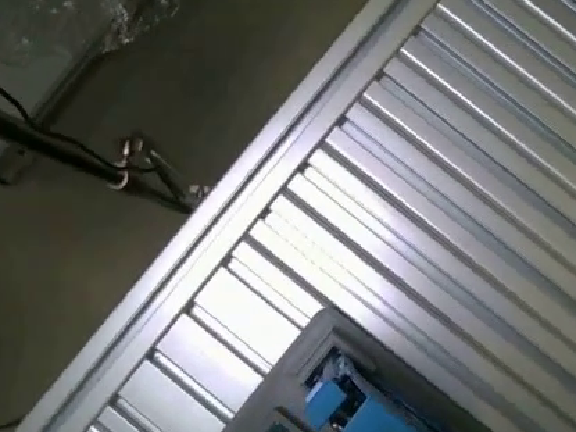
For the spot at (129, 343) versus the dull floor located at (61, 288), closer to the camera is the spot at (129, 343).
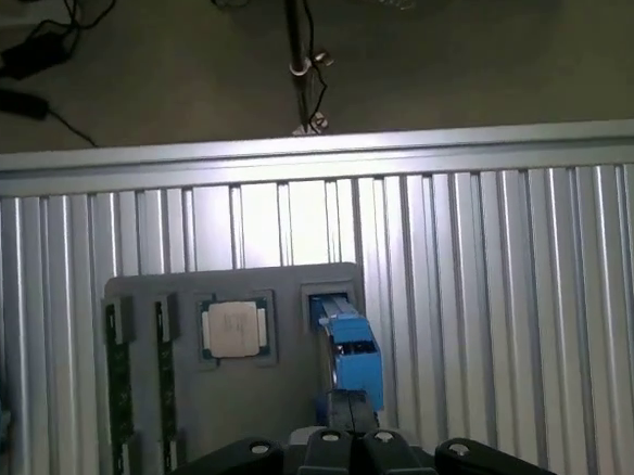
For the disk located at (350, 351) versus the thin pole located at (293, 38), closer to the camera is the disk.
